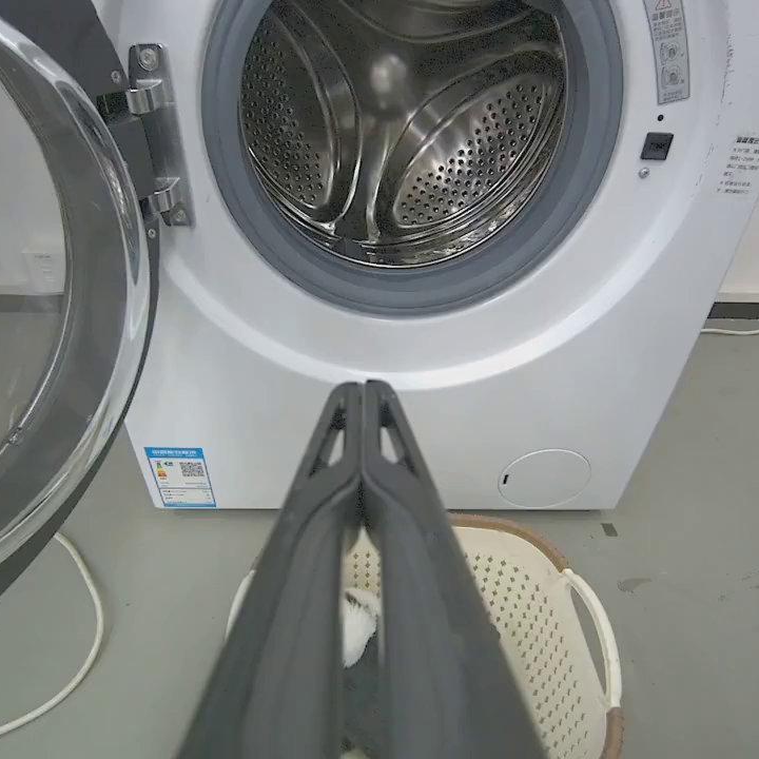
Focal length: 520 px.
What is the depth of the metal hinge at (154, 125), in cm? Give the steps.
Actual size ≈ 13.8 cm
Edge pixels: (141, 44), (171, 225)
Size in the image = sqrt((171 - 141)^2 + (225 - 44)^2) = 183 px
Distance from the camera = focal length * actual size / size in the image = 520 * 13.8 / 183 = 39.2 cm
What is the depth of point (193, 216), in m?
0.451
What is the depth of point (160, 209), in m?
0.413
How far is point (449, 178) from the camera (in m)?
0.779
